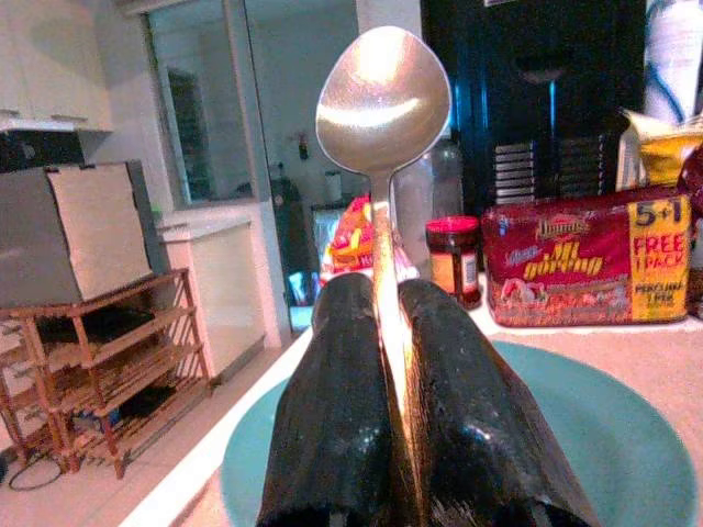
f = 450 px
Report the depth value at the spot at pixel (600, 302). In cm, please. 42.5 centimeters
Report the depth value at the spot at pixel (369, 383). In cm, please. 6.2 centimeters
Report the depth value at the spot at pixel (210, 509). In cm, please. 24.7 centimeters
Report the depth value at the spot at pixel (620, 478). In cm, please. 20.5 centimeters
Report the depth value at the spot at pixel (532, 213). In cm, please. 43.7 centimeters
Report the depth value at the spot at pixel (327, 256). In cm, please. 48.7 centimeters
